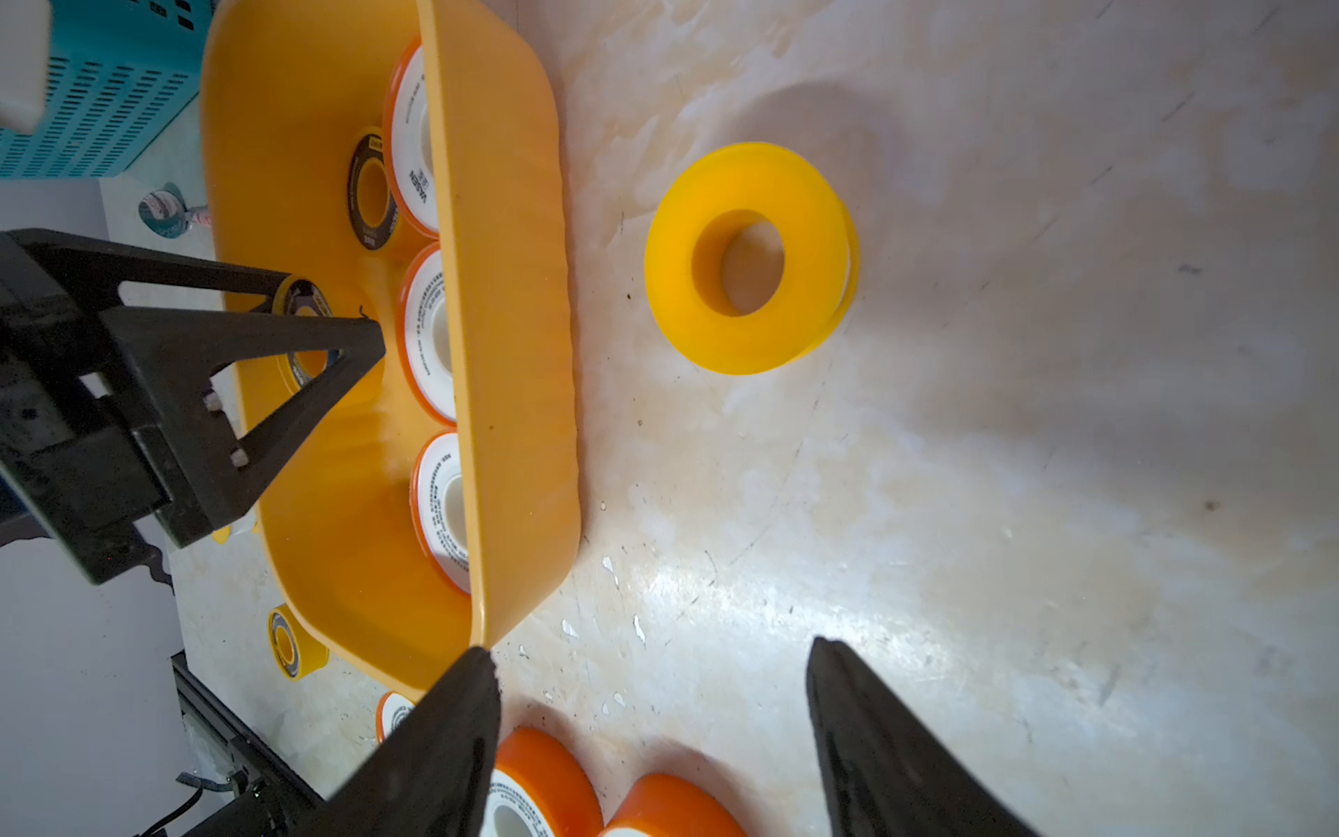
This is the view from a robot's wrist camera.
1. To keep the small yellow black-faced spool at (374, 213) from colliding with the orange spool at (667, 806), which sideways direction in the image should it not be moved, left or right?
right
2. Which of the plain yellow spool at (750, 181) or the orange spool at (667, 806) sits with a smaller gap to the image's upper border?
the plain yellow spool
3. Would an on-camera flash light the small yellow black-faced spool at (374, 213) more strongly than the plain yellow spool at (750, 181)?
no
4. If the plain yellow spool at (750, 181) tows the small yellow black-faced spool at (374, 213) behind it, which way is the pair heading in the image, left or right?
right
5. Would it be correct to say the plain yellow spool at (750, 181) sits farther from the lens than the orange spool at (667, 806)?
no
